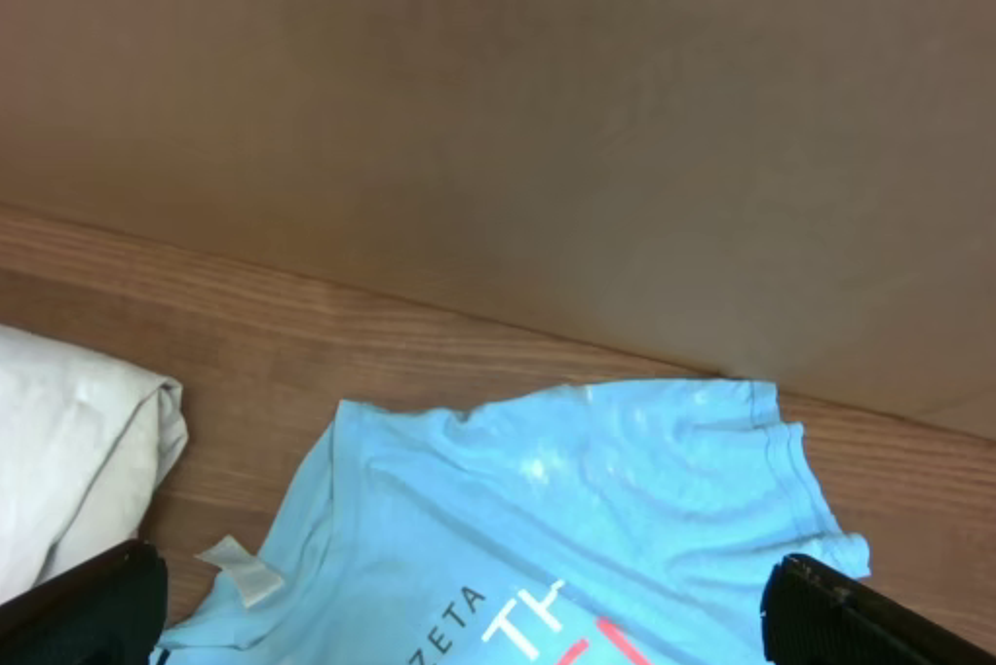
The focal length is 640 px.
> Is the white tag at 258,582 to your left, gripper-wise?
yes
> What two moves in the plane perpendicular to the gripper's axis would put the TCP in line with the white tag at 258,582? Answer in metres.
left 0.125 metres and down 0.214 metres
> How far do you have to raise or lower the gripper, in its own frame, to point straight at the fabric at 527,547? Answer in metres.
down 0.217 metres
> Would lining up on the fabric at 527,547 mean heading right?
yes
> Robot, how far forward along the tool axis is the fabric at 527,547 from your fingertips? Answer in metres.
0.237 metres
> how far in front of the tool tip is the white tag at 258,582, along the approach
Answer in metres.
0.205 metres
